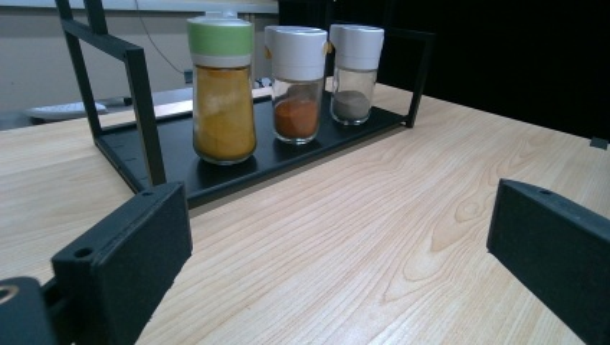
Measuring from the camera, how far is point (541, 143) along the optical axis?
1.684 ft

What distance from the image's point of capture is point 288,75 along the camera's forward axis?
0.382m

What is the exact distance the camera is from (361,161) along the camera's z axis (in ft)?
1.383

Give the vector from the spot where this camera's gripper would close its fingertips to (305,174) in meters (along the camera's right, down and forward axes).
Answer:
(-0.008, -0.004, 0.266)

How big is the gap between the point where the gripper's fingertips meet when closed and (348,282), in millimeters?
150

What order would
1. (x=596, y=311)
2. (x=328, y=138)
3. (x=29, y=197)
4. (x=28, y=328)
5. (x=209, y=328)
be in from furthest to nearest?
(x=328, y=138) > (x=29, y=197) > (x=209, y=328) > (x=596, y=311) > (x=28, y=328)

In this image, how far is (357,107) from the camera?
48.6 centimetres

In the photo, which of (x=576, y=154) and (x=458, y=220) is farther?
(x=576, y=154)

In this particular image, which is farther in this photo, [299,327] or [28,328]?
[299,327]

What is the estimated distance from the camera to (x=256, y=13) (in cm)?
171.3

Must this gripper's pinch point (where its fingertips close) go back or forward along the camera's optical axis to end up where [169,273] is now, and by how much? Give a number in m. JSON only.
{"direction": "back", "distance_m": 0.030}

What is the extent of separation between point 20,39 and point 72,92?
0.238 m

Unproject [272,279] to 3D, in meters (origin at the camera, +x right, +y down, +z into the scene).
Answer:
(-0.024, 0.082, 0.237)

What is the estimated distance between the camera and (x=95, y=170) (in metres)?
0.356

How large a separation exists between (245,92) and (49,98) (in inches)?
55.26

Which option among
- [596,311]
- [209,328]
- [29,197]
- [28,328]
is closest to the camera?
[28,328]

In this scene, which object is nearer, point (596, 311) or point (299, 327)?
point (596, 311)

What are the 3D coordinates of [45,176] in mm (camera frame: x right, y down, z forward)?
(-284, 4, 340)

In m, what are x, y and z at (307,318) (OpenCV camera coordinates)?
(0.002, 0.099, 0.209)

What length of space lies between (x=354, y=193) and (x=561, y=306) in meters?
0.278

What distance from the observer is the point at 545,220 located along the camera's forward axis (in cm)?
7.6

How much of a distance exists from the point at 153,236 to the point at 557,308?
0.098 m

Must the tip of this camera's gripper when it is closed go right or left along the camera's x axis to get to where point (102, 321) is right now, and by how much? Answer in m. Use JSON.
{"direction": "left", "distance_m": 0.050}

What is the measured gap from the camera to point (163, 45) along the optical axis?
1.466 metres

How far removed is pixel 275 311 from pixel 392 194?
196 millimetres

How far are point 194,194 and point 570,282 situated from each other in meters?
0.289

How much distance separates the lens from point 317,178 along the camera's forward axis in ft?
1.222
